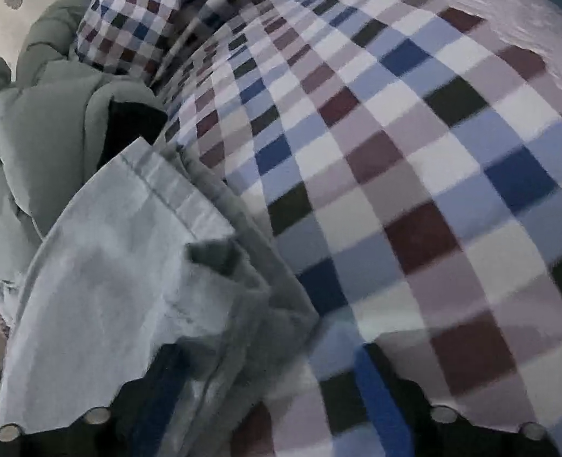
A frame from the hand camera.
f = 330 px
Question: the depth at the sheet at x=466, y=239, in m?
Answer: 0.112 m

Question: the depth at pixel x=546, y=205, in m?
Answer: 0.095 m

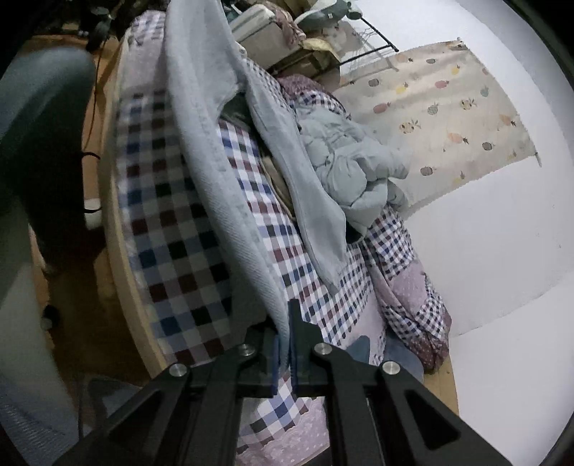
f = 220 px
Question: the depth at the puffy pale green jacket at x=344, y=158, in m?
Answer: 0.750 m

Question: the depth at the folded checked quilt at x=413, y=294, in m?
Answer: 0.969 m

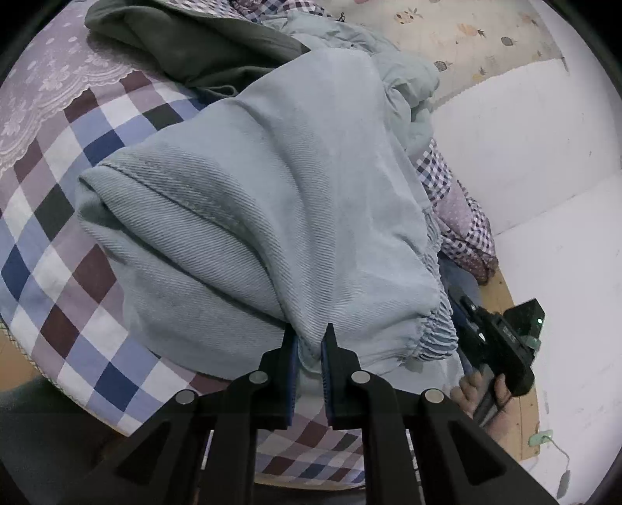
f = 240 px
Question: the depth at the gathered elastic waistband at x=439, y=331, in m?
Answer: 0.170 m

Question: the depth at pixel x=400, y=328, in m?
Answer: 0.152 m

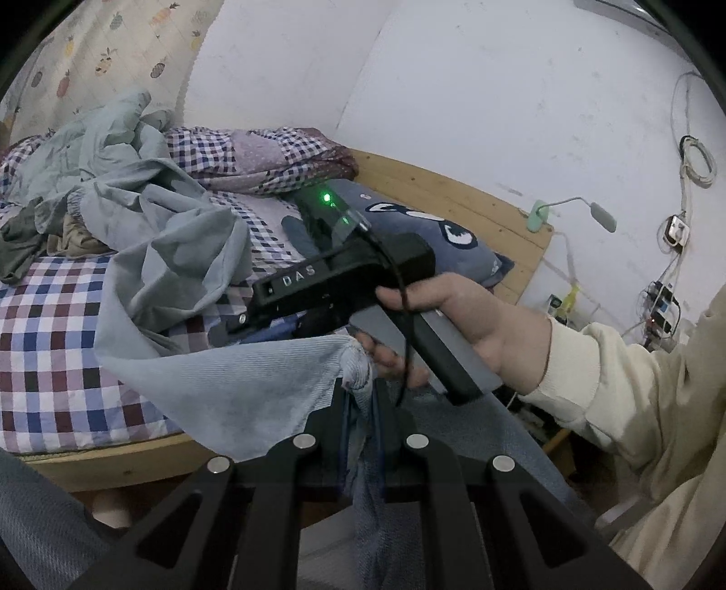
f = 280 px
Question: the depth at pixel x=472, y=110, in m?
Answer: 0.955 m

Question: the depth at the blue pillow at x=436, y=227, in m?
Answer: 0.819 m

